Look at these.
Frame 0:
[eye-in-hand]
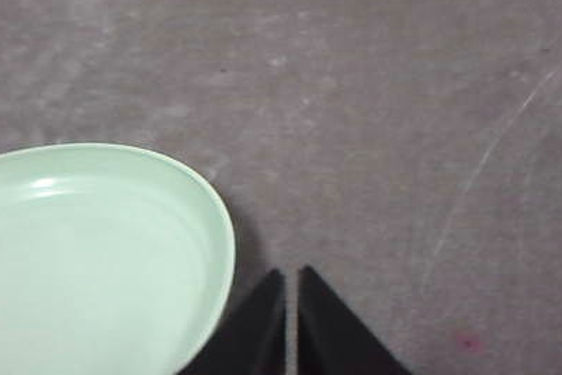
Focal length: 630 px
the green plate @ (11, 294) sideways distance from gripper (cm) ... left 12.7
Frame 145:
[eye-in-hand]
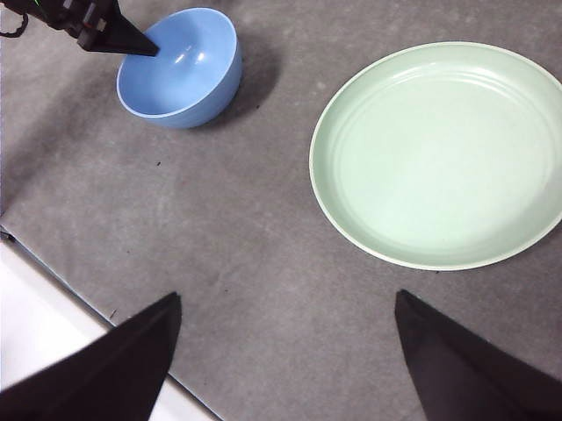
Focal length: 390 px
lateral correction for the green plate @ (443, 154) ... right
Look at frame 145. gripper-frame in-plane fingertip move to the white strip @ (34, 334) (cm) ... left 24.9, down 18.3
